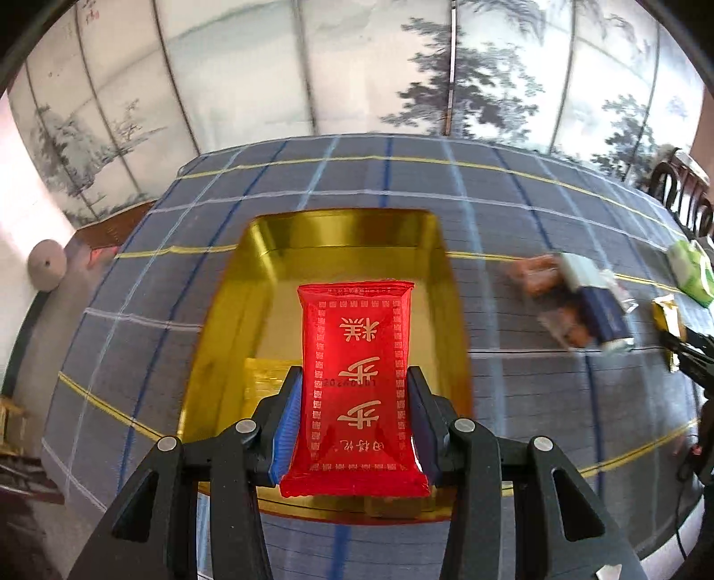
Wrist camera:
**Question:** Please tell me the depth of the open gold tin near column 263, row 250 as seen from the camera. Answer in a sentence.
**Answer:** From the lens, the open gold tin near column 263, row 250 is about 26.4 centimetres away.

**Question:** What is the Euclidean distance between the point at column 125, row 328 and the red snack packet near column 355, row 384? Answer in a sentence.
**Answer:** The segment joining the point at column 125, row 328 and the red snack packet near column 355, row 384 has a length of 29.5 centimetres.

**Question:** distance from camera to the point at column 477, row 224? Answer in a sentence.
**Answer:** The distance from the camera to the point at column 477, row 224 comes out to 28.8 centimetres.

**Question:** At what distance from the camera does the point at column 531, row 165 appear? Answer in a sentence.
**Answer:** The depth at the point at column 531, row 165 is 38.6 centimetres.

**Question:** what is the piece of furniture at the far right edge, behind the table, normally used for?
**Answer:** sitting on

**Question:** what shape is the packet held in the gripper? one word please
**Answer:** rectangular

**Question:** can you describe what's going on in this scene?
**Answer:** a black gripper is holding a shiny packet with chinese characters over an open container on a table with a plaid cloth. a few other wrapped items sit on the right side of the table, and behind it are panels painted with trees and misty scenery.

